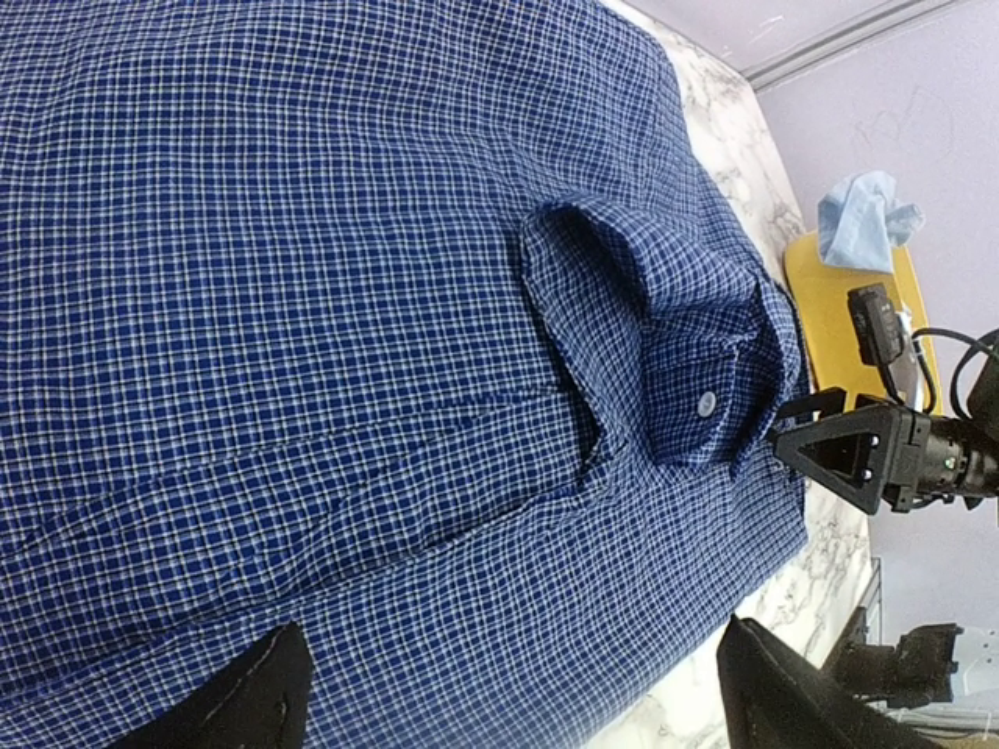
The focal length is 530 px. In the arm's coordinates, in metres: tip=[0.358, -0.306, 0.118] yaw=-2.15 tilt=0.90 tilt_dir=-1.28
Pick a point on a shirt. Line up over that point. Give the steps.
Shirt: pixel (400, 344)
Going straight down, the gripper lands at: (341, 588)
Gap right in the image: about 0.024 m
Gap up in the image: about 0.092 m
Image right, in the arm's axes = (cos(yaw), sin(yaw)) = (cos(-2.15), sin(-2.15)) = (-0.547, -0.837)
Image up, in the arm's axes = (-sin(yaw), cos(yaw)) = (0.837, -0.547)
Move = gap right * image right + gap up * image up = 0.024 * (-0.547, -0.837) + 0.092 * (0.837, -0.547) = (0.064, -0.070) m
New position = tip + move = (0.358, -0.306) + (0.064, -0.070) = (0.422, -0.376) m
Length of the move = sqrt(0.064^2 + (-0.070)^2) = 0.095 m
Lined up already (within 0.02 m)? 0.095 >= 0.02, so no
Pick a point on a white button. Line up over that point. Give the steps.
White button: pixel (709, 401)
Going straight down, the gripper lands at: (341, 588)
Gap right in the image: about 0.174 m
Gap up in the image: about 0.077 m
Image right, in the arm's axes = (cos(yaw), sin(yaw)) = (cos(-2.15), sin(-2.15)) = (-0.547, -0.837)
Image up, in the arm's axes = (-sin(yaw), cos(yaw)) = (0.837, -0.547)
Move = gap right * image right + gap up * image up = 0.174 * (-0.547, -0.837) + 0.077 * (0.837, -0.547) = (-0.031, -0.188) m
New position = tip + move = (0.358, -0.306) + (-0.031, -0.188) = (0.327, -0.494) m
Length of the move = sqrt((-0.031)^2 + (-0.188)^2) = 0.191 m
Lined up already (within 0.02 m)? 0.191 >= 0.02, so no
